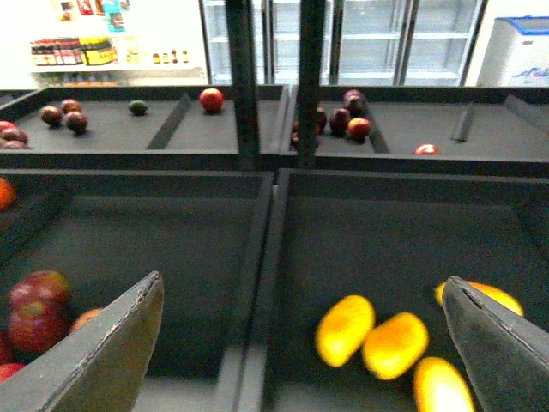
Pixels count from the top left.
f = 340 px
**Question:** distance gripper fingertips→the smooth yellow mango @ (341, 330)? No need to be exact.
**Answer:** 0.41 m

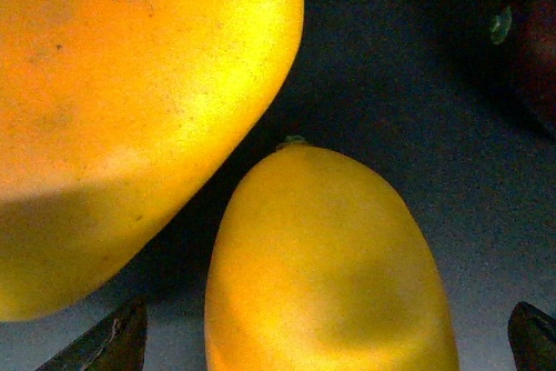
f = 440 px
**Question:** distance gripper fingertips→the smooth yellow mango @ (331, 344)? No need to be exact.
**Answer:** 0.02 m

